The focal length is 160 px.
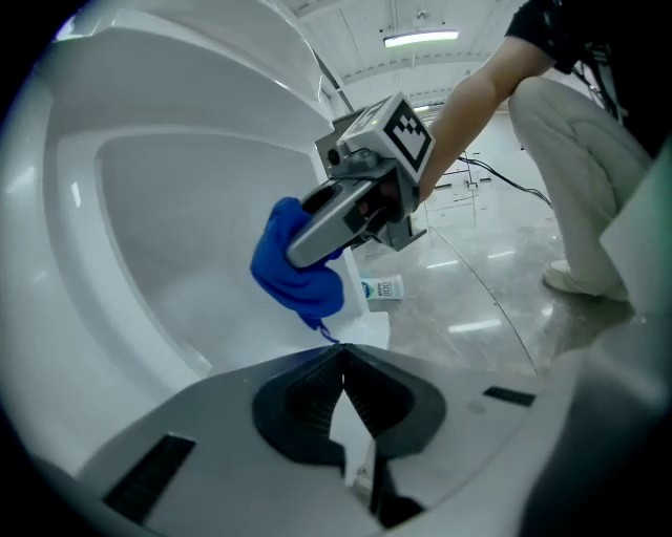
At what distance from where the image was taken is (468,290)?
33.8cm

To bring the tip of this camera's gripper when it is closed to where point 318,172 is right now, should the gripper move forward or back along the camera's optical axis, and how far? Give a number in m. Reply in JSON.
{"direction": "forward", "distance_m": 0.104}

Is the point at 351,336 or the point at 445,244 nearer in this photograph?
the point at 351,336

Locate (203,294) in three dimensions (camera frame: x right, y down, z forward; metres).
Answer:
(-0.201, 0.041, 0.194)

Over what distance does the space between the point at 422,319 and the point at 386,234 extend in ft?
0.826

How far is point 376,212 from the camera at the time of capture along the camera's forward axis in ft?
0.464

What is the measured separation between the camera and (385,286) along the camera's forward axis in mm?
404

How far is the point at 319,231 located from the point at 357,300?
0.657 ft

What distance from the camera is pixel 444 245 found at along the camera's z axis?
0.610 metres

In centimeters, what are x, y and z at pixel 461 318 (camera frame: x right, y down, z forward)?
(26.3, 10.9, 27.8)

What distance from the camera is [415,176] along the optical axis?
12.0cm

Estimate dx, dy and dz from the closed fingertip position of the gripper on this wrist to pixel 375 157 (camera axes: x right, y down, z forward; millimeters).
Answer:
(25, -149, 10)

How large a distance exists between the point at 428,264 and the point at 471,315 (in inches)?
10.76

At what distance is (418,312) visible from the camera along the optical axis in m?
0.346

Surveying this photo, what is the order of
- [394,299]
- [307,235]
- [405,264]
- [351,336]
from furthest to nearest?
1. [405,264]
2. [394,299]
3. [351,336]
4. [307,235]

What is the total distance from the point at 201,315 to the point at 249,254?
0.415 ft

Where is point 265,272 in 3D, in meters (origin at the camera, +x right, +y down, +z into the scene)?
(-0.058, 0.004, 0.120)

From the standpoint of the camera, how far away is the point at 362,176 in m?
0.123

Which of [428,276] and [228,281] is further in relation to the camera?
[428,276]

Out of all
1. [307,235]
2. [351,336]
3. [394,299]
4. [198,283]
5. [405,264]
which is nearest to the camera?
[307,235]

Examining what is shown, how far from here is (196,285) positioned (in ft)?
0.613

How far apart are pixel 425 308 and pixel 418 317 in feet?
0.107

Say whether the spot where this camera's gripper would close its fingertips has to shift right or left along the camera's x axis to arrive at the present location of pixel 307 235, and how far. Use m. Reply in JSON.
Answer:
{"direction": "left", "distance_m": 0.031}

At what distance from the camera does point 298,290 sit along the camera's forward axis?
0.133 m

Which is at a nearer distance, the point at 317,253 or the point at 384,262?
the point at 317,253

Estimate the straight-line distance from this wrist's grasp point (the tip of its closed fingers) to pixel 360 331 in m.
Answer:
0.178

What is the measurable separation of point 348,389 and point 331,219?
129 mm
